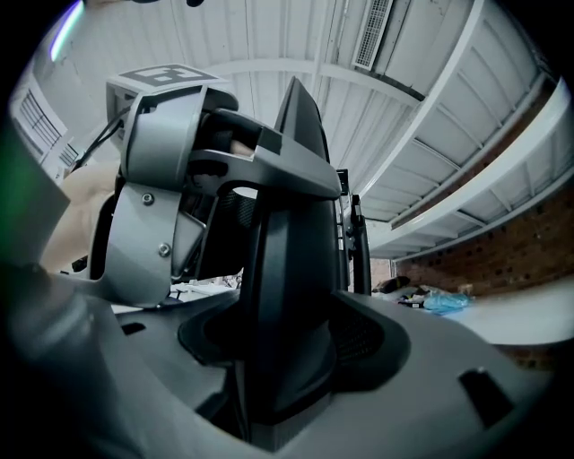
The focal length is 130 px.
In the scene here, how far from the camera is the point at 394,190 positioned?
0.877 m

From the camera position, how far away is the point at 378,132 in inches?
51.90

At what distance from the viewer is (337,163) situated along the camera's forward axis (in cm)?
193.3

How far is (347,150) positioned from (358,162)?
0.314 metres

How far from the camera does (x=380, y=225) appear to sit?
991mm

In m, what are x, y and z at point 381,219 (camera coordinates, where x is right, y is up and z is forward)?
(1.018, 0.072, 1.350)

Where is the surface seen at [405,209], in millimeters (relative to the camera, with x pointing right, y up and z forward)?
(1138, 162, 1095)

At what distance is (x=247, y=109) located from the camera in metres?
1.245

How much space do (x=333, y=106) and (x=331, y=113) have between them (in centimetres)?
8.9

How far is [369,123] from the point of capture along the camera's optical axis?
4.083 feet

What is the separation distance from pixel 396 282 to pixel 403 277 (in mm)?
104

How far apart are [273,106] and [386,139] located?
1.463m

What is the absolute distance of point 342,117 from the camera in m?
1.260

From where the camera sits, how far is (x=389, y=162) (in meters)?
0.646

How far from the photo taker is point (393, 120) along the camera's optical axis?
111.3 cm

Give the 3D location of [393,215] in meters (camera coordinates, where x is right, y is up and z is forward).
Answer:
(1.095, 0.107, 1.241)
